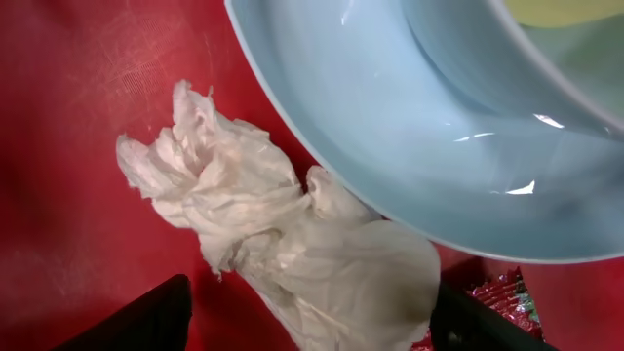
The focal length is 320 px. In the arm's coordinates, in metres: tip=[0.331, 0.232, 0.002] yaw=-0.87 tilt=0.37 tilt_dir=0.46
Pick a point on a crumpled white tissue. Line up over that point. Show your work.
Crumpled white tissue: pixel (322, 254)
Where the gripper would land: (308, 290)
Offset right in the picture: about 0.002 m
Offset up in the picture: about 0.014 m
Picture right, in the arm's axes = (cos(yaw), sin(yaw)) = (cos(-0.87), sin(-0.87)) = (0.645, -0.764)
Picture up, in the arm's axes = (-sin(yaw), cos(yaw)) = (0.764, 0.645)
Move = offset right * picture right + offset up * picture up = 0.002 * (0.645, -0.764) + 0.014 * (0.764, 0.645) = (0.012, 0.008) m
Target = tip + move = (0.331, 0.232) + (0.012, 0.008) = (0.343, 0.240) m
Distance to move = sqrt(0.012^2 + 0.008^2) = 0.014 m
Lined up before the move (within 0.02 m)? 0.014 < 0.02, so yes
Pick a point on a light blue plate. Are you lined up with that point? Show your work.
Light blue plate: pixel (391, 146)
Where the gripper would land: (308, 290)
Offset right in the picture: about 0.025 m
Offset up in the picture: about 0.043 m
Picture right, in the arm's axes = (cos(yaw), sin(yaw)) = (cos(-0.87), sin(-0.87)) = (0.645, -0.764)
Picture up, in the arm's axes = (-sin(yaw), cos(yaw)) = (0.764, 0.645)
Move = offset right * picture right + offset up * picture up = 0.025 * (0.645, -0.764) + 0.043 * (0.764, 0.645) = (0.049, 0.009) m
Target = tip + move = (0.331, 0.232) + (0.049, 0.009) = (0.380, 0.241) m
Distance to move = sqrt(0.049^2 + 0.009^2) = 0.050 m
Lined up (within 0.02 m)? 0.050 >= 0.02, so no
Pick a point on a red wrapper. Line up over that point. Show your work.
Red wrapper: pixel (497, 298)
Where the gripper would land: (308, 290)
Offset right in the picture: about 0.067 m
Offset up in the picture: about -0.009 m
Picture right, in the arm's axes = (cos(yaw), sin(yaw)) = (cos(-0.87), sin(-0.87)) = (0.645, -0.764)
Picture up, in the arm's axes = (-sin(yaw), cos(yaw)) = (0.764, 0.645)
Move = offset right * picture right + offset up * picture up = 0.067 * (0.645, -0.764) + (-0.009) * (0.764, 0.645) = (0.036, -0.057) m
Target = tip + move = (0.331, 0.232) + (0.036, -0.057) = (0.367, 0.175) m
Distance to move = sqrt(0.036^2 + (-0.057)^2) = 0.067 m
Lined up before the move (within 0.02 m)? 0.067 >= 0.02, so no
